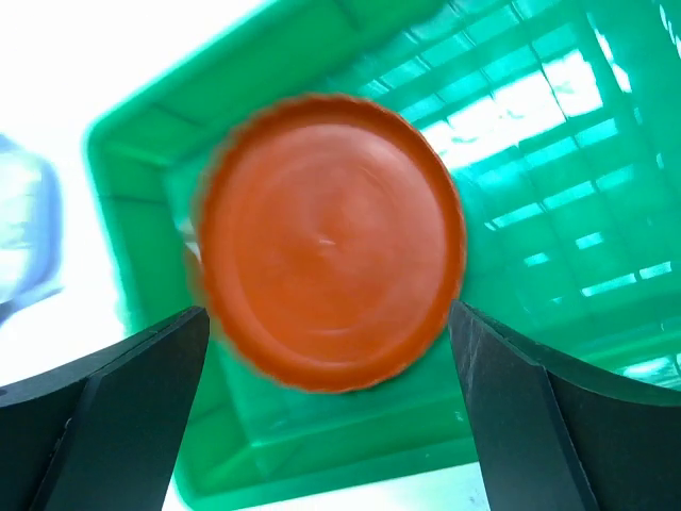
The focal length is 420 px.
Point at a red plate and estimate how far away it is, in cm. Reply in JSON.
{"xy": [332, 229], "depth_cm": 25.6}
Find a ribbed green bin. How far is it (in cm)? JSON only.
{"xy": [545, 100], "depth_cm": 21.9}
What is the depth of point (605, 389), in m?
0.072
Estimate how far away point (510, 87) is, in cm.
22.5
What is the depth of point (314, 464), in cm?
21.9
